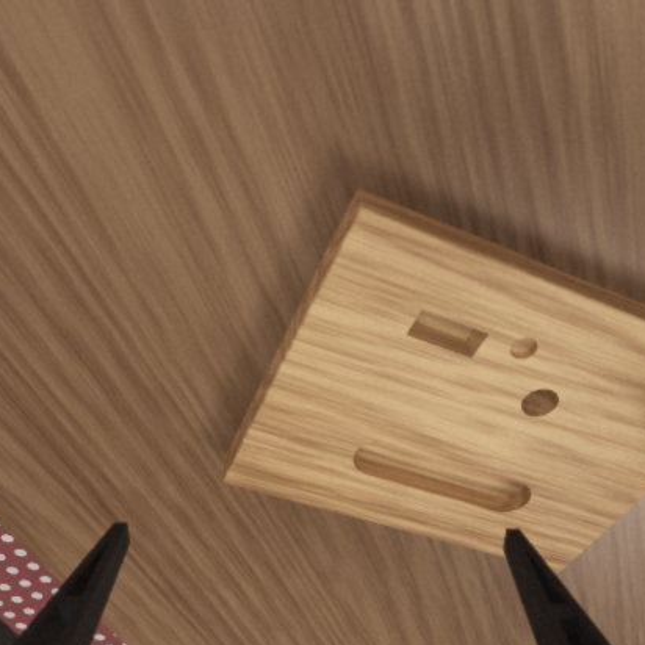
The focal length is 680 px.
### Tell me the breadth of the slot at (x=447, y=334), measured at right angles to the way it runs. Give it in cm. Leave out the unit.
0.9

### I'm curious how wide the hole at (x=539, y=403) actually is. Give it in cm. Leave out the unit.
1.1

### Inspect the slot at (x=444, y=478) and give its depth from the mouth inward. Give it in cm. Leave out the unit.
0.7

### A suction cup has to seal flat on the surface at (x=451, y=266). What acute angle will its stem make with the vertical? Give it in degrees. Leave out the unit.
0

